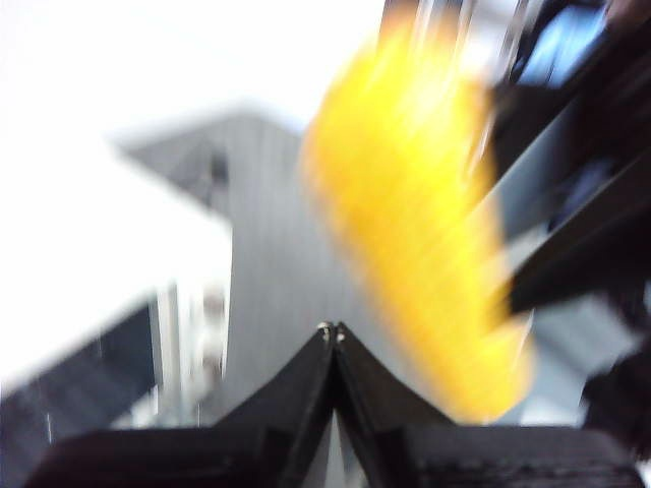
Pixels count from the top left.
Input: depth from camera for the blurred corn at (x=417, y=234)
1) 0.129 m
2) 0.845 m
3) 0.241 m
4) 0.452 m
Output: 1
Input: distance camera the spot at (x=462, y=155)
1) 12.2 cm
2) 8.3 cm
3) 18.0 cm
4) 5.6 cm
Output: 1
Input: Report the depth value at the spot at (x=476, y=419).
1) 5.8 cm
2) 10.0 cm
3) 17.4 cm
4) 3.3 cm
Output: 3
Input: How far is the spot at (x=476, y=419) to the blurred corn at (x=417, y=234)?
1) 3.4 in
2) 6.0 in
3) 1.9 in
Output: 1
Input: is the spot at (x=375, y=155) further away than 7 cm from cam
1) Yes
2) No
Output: 1
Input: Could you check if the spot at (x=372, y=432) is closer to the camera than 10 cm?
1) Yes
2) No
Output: 1
